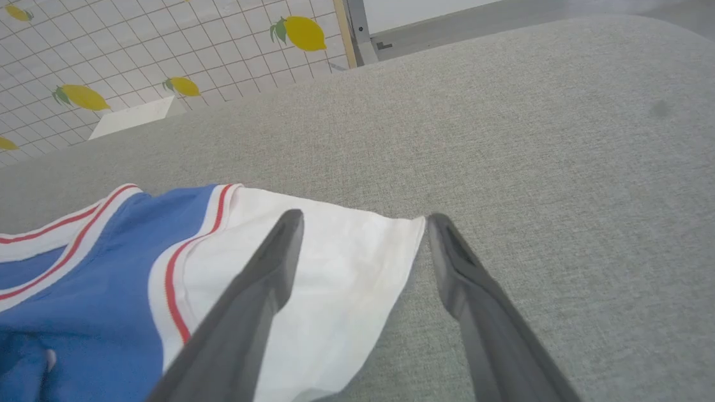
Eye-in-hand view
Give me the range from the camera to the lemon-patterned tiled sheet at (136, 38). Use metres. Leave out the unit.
0.672
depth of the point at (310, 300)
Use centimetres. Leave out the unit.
14.9
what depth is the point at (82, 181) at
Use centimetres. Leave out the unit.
26.3
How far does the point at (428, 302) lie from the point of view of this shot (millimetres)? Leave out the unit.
146
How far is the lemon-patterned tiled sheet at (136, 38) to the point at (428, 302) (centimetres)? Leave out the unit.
84.8
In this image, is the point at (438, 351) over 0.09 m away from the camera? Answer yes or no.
yes
